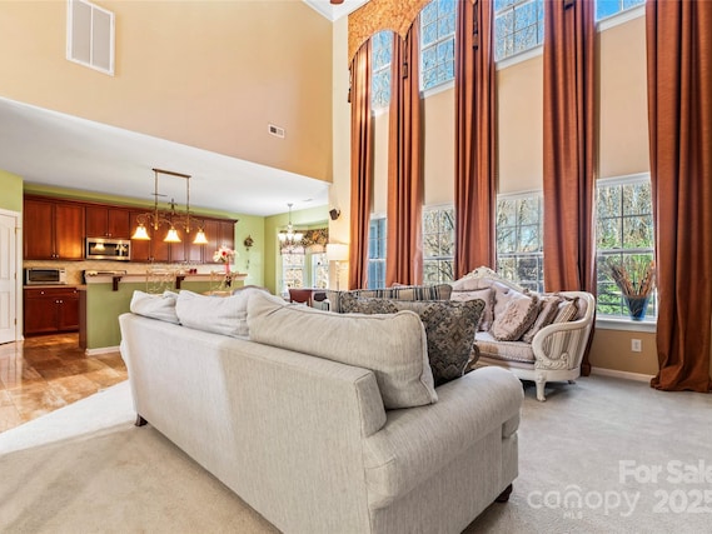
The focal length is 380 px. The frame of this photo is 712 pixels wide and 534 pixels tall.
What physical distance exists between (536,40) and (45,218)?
26.5 ft

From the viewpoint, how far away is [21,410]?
114 inches

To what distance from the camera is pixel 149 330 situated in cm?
223

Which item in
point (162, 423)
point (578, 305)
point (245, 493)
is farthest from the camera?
point (578, 305)

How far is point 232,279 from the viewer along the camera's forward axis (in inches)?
273

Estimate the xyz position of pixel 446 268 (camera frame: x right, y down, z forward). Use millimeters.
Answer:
(1268, 18, 5400)

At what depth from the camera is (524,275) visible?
4.63m

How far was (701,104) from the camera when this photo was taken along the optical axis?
3.42m

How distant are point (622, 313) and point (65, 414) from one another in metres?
5.13

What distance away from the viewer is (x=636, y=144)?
3.84m

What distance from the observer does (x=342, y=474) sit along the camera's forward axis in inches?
45.5

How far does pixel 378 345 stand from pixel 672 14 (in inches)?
175

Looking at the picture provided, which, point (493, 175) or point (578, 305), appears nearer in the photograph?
point (578, 305)

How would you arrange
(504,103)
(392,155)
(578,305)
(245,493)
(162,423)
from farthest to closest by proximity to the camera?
(392,155)
(504,103)
(578,305)
(162,423)
(245,493)

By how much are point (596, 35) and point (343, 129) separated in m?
3.65

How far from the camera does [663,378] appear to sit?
3.54m

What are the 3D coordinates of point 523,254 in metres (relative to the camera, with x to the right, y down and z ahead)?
(2.02, -0.15, 4.64)

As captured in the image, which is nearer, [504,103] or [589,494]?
[589,494]

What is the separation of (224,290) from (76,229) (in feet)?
10.2

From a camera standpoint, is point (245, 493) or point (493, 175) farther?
point (493, 175)

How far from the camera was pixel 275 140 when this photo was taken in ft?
18.5

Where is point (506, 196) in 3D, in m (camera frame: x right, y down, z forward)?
(1.84, -0.86, 4.73)

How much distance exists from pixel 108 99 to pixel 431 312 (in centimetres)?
431
